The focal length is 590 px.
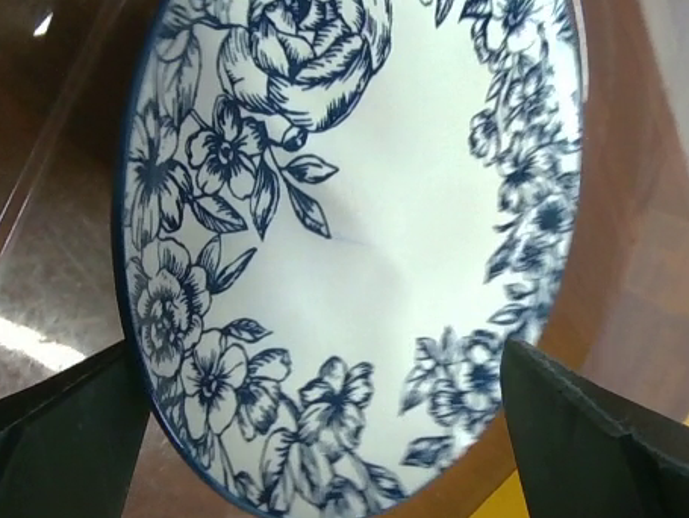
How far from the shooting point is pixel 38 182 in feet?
0.58

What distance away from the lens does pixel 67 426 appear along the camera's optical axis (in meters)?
0.10

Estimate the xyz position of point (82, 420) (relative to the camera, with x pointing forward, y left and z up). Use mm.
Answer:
(108, 48, -29)

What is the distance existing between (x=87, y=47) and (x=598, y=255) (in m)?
0.27

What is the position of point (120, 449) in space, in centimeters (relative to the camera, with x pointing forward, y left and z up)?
(12.6, 4.7, -4.0)

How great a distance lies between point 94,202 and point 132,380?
7.7cm

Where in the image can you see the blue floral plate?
(365, 232)

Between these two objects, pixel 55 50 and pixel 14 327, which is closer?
pixel 55 50

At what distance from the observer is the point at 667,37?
0.28 m

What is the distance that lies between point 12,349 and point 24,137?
0.231 ft

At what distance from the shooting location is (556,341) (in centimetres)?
33.5

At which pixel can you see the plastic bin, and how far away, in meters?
(17, 112), 0.167 meters

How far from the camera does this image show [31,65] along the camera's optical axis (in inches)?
6.45

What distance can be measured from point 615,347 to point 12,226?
33.9 cm

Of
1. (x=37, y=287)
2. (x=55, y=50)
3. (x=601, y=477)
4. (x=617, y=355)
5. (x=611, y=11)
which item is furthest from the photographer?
(x=617, y=355)

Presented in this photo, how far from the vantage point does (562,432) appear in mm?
104

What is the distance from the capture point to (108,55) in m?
0.17

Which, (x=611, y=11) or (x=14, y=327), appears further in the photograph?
(x=611, y=11)

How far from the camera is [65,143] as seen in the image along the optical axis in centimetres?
17.6
